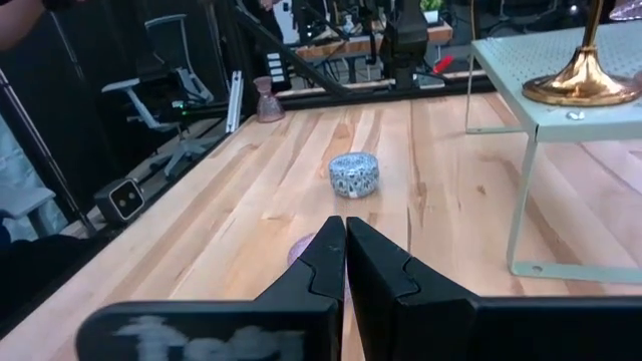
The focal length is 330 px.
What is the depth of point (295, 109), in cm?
76.4
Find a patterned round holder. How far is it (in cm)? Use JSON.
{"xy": [353, 165], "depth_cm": 39.1}
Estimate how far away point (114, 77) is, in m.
2.354
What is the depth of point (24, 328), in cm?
30.3
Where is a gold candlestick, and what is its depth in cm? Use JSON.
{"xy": [580, 86], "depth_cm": 20.9}
